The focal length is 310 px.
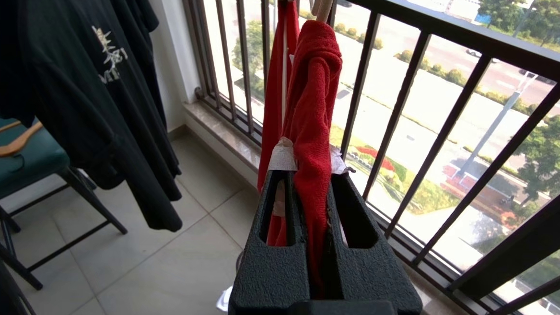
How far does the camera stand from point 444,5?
63.3 centimetres

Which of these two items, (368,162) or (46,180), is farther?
(46,180)

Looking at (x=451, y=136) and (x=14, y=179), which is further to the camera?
(x=14, y=179)

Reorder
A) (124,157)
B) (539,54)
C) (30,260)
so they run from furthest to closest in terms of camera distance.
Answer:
(30,260)
(124,157)
(539,54)

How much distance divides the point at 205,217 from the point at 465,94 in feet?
4.23

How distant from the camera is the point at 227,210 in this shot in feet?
5.29

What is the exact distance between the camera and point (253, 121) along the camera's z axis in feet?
5.07

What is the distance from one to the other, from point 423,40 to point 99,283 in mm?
1576

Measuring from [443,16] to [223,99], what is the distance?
4.085 feet

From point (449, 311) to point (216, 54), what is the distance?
1.44m

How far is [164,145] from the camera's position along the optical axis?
0.98 meters

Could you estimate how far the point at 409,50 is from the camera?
28.87 inches

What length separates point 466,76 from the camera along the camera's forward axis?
0.67 metres

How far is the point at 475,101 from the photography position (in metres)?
0.68

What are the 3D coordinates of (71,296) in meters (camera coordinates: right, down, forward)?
(-0.932, 0.622, 1.356)

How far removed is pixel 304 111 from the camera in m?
0.10

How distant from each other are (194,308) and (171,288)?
0.15m

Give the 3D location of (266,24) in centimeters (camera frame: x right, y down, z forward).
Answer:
(-4.7, -47.7, 111.2)

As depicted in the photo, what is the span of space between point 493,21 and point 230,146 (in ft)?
3.85

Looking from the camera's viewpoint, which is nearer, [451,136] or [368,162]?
[451,136]

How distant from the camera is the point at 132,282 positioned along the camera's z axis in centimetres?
138.6

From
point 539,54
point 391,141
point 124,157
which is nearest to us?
point 539,54

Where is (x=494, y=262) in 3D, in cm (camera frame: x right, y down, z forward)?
(58.5, 28.7, 83.1)
